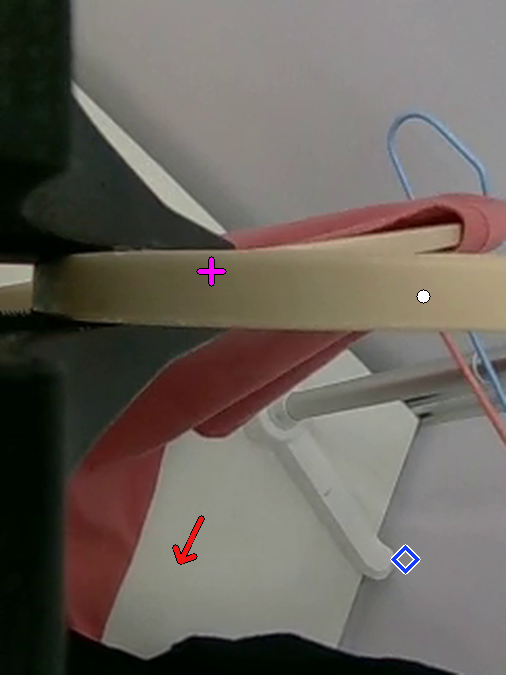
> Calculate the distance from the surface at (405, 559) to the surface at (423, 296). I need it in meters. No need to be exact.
0.72 m.
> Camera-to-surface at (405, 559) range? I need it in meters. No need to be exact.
0.76 m.
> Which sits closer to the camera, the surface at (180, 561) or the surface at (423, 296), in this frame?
The surface at (423, 296).
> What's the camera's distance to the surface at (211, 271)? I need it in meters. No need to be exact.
0.08 m.
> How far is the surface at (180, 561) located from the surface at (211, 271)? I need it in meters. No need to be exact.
0.61 m.
